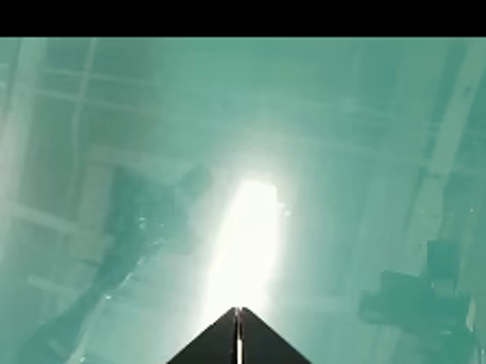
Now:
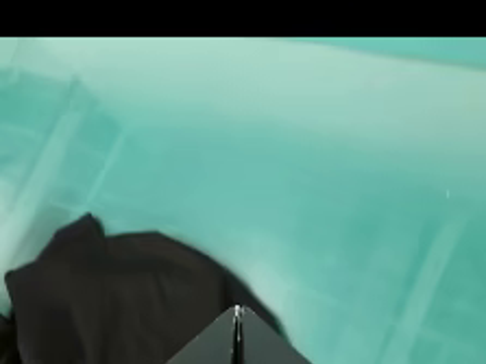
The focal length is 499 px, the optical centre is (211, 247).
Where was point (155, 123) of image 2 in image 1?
out of view
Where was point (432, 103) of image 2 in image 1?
out of view
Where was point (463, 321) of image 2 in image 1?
out of view
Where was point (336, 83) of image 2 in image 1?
out of view
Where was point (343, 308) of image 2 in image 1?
[325, 143]
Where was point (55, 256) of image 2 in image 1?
out of view
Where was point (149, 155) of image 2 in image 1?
out of view
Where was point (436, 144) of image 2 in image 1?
out of view
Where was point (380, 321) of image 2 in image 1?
[376, 151]
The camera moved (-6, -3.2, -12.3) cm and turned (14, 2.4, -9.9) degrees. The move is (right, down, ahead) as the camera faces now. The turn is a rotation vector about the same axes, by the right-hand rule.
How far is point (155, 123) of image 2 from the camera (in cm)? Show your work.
Same point in image 1: out of view, so can't triangulate
Depth ≈ 64.7 cm
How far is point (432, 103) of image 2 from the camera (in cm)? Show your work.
Same point in image 1: out of view, so can't triangulate
Depth ≈ 53.5 cm
